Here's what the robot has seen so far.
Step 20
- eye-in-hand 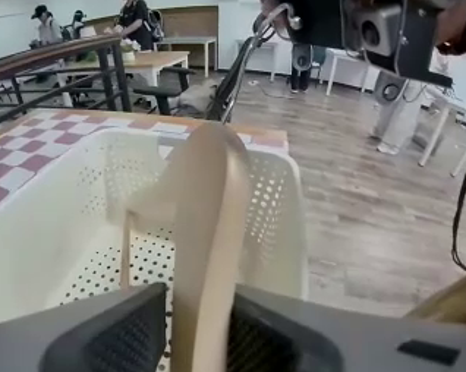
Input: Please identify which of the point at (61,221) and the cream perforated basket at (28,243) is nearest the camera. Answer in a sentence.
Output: That would be the cream perforated basket at (28,243).
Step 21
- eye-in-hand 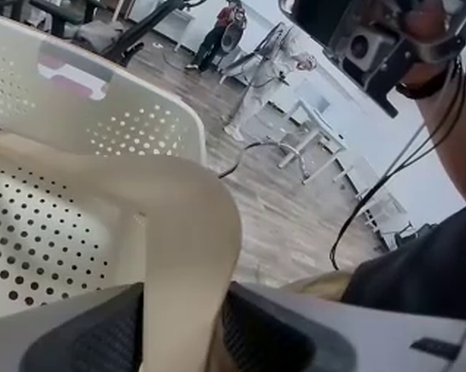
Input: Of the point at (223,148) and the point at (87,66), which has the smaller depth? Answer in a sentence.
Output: It's the point at (87,66).
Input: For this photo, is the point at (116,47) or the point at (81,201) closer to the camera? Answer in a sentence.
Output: It's the point at (81,201).
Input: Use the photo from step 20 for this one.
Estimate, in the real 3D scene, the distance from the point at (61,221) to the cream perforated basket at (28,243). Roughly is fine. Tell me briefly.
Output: ~5 cm
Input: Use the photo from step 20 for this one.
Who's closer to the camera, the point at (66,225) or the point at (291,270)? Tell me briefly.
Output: The point at (291,270), I think.
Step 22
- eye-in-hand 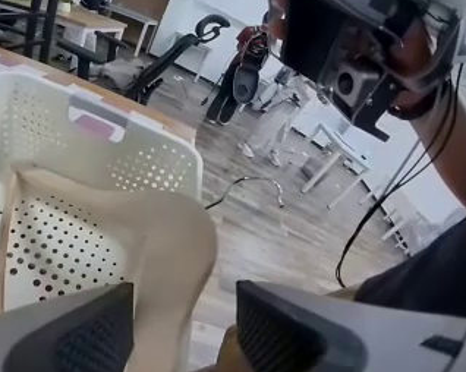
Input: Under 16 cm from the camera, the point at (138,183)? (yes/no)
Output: No
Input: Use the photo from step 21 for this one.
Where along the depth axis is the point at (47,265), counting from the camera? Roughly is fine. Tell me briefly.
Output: Somewhere near 15 cm.
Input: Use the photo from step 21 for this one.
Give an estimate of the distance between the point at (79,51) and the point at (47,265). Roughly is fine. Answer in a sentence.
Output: It comes to 20 cm.
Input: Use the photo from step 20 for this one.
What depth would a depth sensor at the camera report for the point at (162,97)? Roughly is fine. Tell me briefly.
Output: Maybe 103 cm.
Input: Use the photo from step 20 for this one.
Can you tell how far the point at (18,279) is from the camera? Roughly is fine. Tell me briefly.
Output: 15 cm or so.
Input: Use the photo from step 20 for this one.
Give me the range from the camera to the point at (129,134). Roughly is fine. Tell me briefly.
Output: Close to 26 cm.
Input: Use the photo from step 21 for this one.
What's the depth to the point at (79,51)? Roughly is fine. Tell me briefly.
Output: Maybe 14 cm.
